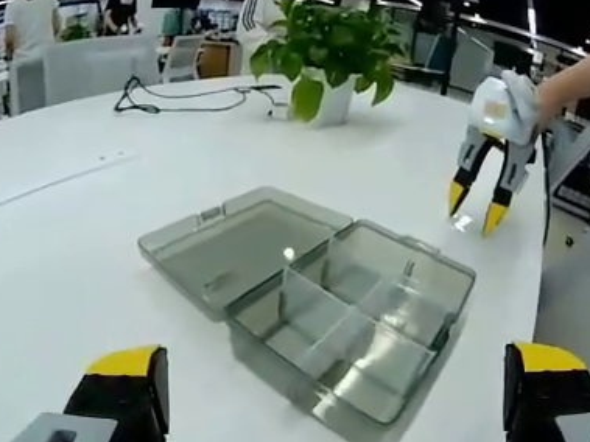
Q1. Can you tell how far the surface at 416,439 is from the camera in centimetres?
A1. around 16.0 cm

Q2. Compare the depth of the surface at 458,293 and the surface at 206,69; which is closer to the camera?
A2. the surface at 458,293

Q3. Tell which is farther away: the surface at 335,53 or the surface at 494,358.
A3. the surface at 335,53

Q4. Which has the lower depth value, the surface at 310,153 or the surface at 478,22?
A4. the surface at 310,153

